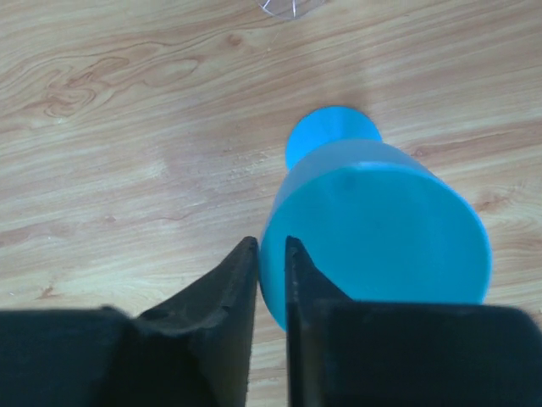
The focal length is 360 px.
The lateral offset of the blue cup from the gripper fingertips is 2.3 in right.
